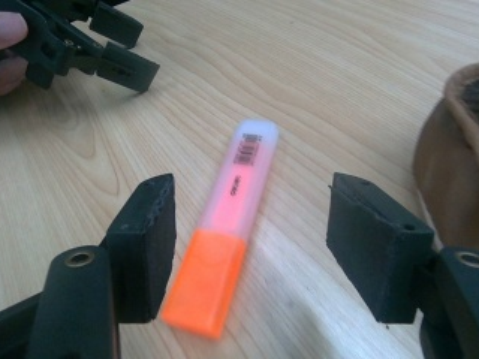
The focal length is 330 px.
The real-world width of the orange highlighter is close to 1 in.
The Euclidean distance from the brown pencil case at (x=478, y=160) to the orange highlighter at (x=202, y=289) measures 5 in.
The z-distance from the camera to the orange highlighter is 5 in.
